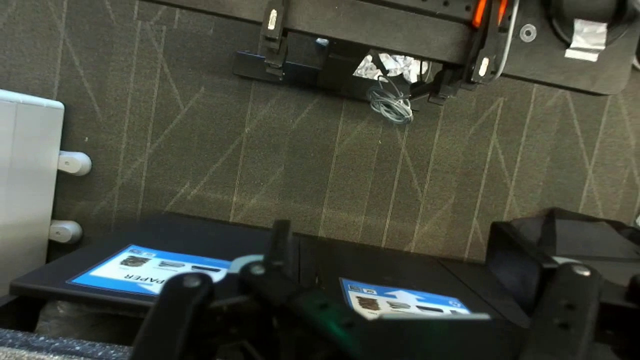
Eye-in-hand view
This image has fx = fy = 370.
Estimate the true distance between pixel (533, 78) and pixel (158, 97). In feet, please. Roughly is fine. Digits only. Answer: 4
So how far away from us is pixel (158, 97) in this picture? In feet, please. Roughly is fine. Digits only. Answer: 4
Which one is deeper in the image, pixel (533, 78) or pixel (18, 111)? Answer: pixel (18, 111)
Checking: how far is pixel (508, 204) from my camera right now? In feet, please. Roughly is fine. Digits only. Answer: 4
